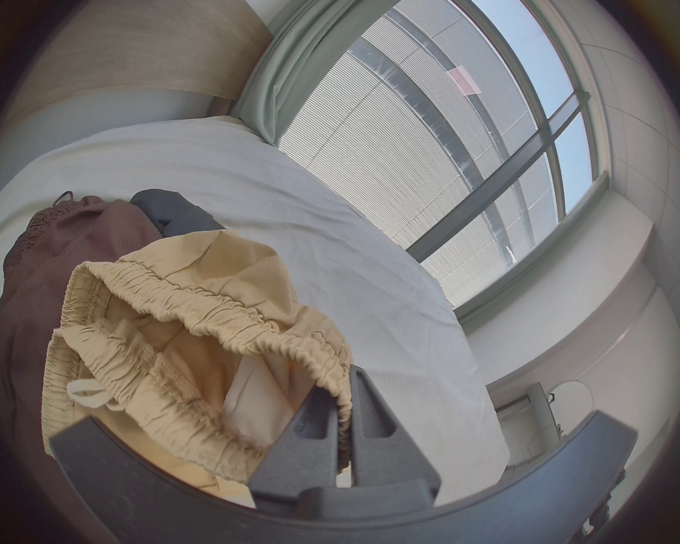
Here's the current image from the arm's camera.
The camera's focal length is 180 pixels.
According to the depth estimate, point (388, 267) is 780 millimeters from the camera.
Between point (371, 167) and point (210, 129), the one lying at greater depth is point (371, 167).
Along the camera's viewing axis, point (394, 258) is 930 millimeters out.
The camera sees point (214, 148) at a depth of 407 millimeters.
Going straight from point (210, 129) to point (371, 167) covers 882 millimeters.
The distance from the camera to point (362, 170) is 1038 millimeters.
